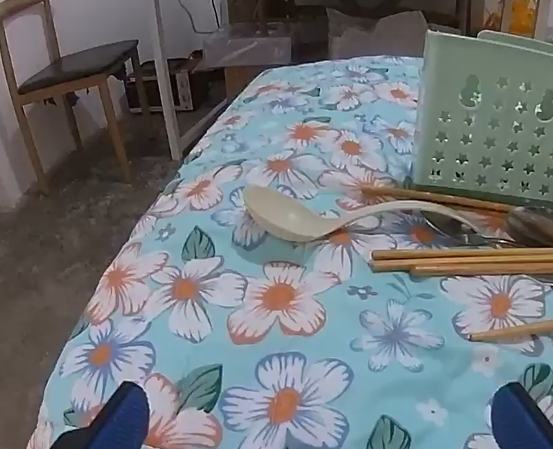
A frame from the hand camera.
distance camera the wooden chair at column 67, row 78
Reply in plain English.
About 114.5 cm from the camera.
Between the flowered cloth at column 315, row 347 and the cream ladle at column 288, row 216, which is nearer the lens? Reply in plain English.
The flowered cloth.
Depth of the pale green perforated utensil holder at column 522, row 133 from the viewer? Reply in plain English.
Around 27.1 cm.
For the point at column 156, row 145 and the point at column 112, row 306, whose distance to the camera is larger? Reply in plain English.
The point at column 156, row 145, by depth.
